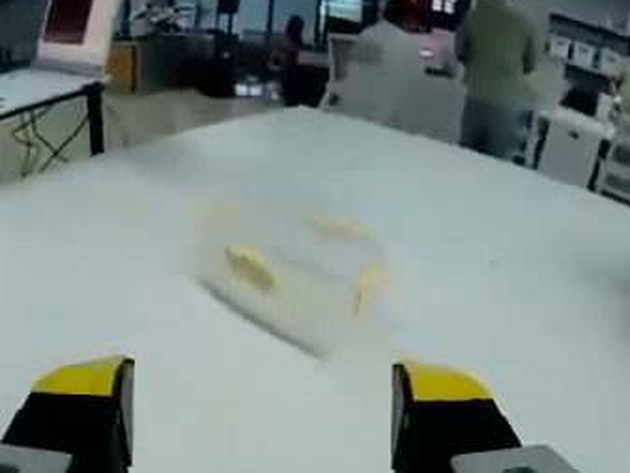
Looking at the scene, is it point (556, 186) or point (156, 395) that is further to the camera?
point (556, 186)

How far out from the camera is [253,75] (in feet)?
15.788

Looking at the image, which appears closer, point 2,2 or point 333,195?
point 333,195

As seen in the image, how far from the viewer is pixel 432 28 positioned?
2918mm

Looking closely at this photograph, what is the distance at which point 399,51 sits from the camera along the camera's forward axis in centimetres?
226.3

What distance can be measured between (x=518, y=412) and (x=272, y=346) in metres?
0.237

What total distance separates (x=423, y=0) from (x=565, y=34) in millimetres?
2798

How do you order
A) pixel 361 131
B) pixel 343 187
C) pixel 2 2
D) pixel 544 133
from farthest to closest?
pixel 2 2
pixel 544 133
pixel 361 131
pixel 343 187

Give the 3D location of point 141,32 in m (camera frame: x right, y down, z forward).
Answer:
(-2.445, -2.923, 4.741)

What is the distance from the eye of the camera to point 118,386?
83 millimetres

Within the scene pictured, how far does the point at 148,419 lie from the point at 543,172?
3059 mm

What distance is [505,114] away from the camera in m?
2.241

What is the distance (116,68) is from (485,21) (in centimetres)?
451.2

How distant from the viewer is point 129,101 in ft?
13.526

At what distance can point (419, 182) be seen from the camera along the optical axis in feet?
2.498

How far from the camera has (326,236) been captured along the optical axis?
52.9 centimetres

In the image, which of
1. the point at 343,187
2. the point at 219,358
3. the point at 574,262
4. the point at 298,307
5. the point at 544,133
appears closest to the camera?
the point at 219,358

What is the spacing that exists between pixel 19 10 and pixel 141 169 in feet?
18.046

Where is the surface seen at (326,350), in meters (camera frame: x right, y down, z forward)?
(0.012, 0.104, 0.352)

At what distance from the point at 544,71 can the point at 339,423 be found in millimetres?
3153

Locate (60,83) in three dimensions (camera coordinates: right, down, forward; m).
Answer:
(-0.480, -0.287, 0.598)

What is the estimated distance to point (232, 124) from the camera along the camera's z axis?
0.977m

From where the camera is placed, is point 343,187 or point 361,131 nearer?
point 343,187
